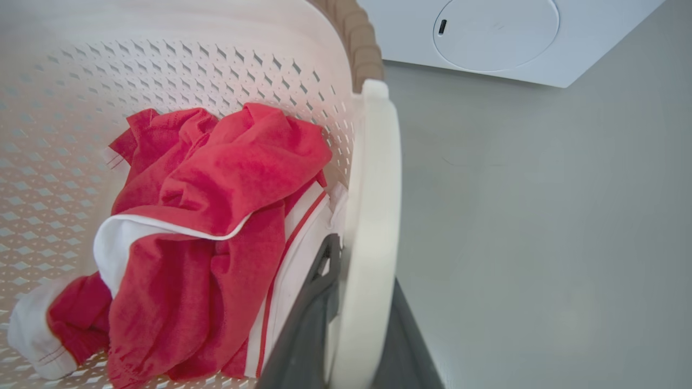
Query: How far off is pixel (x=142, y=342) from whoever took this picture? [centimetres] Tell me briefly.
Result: The camera's distance to pixel (x=142, y=342) comes out to 13.9 cm.
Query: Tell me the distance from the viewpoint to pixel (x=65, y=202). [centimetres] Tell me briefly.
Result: The distance between the lens and pixel (x=65, y=202) is 20.1 cm.
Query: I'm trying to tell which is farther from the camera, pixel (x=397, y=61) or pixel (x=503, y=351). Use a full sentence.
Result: Of the two, pixel (x=397, y=61) and pixel (x=503, y=351), the farther is pixel (x=397, y=61).
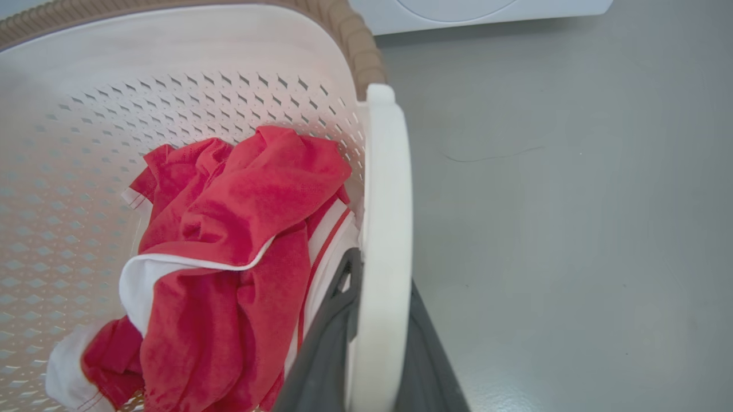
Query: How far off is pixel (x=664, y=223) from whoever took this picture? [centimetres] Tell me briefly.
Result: The camera's distance to pixel (x=664, y=223) comes out to 18.1 cm.
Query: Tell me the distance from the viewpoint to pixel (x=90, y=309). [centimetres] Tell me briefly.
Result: The distance between the lens and pixel (x=90, y=309) is 21.0 cm.
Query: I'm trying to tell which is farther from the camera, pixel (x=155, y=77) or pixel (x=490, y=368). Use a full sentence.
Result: Of the two, pixel (x=155, y=77) and pixel (x=490, y=368), the farther is pixel (x=490, y=368).
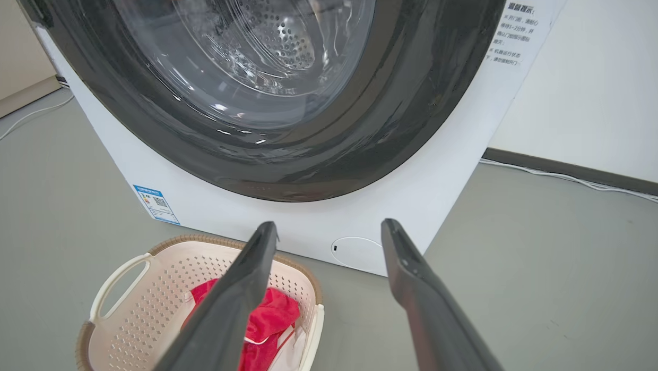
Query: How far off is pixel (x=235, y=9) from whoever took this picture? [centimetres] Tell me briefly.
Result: The camera's distance to pixel (x=235, y=9) comes out to 28.6 cm.
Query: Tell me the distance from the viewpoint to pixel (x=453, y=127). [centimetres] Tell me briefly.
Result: The distance between the lens and pixel (x=453, y=127) is 28.5 cm.
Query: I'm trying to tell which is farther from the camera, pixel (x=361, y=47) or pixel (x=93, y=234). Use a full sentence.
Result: Of the two, pixel (x=361, y=47) and pixel (x=93, y=234), the farther is pixel (x=93, y=234).
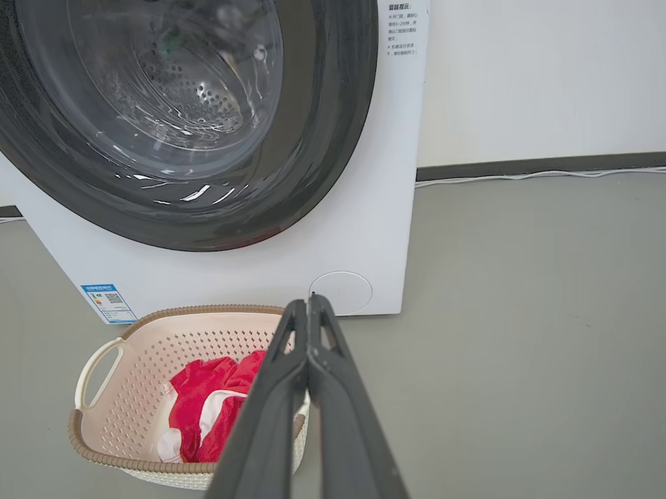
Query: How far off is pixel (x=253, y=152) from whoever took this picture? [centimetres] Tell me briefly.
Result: The camera's distance to pixel (x=253, y=152) comes out to 41.4 cm.
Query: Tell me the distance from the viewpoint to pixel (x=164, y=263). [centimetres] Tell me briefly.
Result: The distance between the lens and pixel (x=164, y=263) is 54.8 cm.
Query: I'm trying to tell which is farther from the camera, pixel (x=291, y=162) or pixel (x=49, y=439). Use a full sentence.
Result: Of the two, pixel (x=291, y=162) and pixel (x=49, y=439), the farther is pixel (x=49, y=439).
